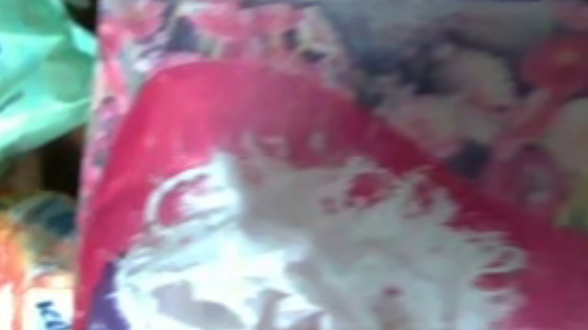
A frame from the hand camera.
### Is the separation between pixel column 576, row 99 and the camera under 30 cm? Return a boolean.
True

### Depth-wise, which is further back, pixel column 121, row 116 or pixel column 305, row 76?
pixel column 121, row 116

### Does pixel column 71, row 69 sit beyond the 30 cm mark from the camera? Return a boolean.
False

